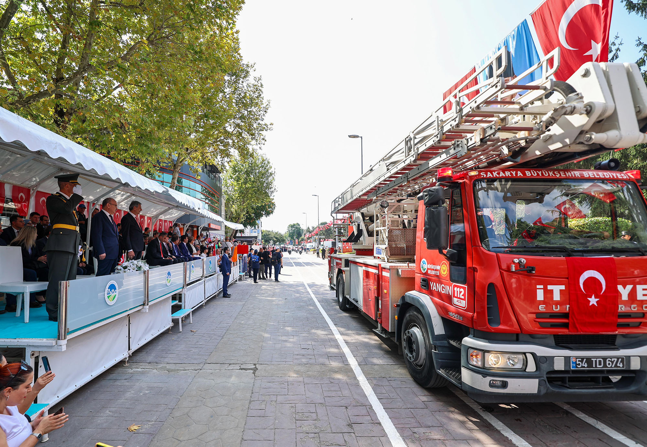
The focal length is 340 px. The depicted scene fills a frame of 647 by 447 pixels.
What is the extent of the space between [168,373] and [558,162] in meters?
5.95

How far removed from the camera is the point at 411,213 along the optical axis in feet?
23.3

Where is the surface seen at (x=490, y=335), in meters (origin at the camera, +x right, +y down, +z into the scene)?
(1.64, 1.10, 3.39)

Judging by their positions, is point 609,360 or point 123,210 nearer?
point 609,360

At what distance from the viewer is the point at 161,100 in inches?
384

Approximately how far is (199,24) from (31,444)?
9368 millimetres

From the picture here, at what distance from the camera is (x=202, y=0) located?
8.55 m

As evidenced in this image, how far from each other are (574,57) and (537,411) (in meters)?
4.71

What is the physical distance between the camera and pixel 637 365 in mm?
3211

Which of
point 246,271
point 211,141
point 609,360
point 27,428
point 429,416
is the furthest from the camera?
point 246,271

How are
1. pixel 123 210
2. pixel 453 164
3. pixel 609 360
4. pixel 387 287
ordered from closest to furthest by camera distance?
1. pixel 609 360
2. pixel 453 164
3. pixel 387 287
4. pixel 123 210

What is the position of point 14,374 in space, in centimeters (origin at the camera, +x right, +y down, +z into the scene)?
(-224, 110, 249)

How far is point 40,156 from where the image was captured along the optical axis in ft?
16.1

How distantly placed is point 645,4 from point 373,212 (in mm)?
17997

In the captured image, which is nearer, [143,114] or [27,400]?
[27,400]

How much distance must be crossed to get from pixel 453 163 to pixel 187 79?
8.57 meters

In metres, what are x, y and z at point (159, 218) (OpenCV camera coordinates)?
(-6.76, -0.19, 14.21)

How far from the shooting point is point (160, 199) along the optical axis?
384 inches

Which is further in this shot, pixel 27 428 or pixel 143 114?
pixel 143 114

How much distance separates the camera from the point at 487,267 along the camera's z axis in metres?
3.48

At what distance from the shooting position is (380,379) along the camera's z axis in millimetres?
4949

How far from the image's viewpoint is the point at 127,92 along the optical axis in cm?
1005

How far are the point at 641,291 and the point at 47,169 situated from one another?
9.40 m
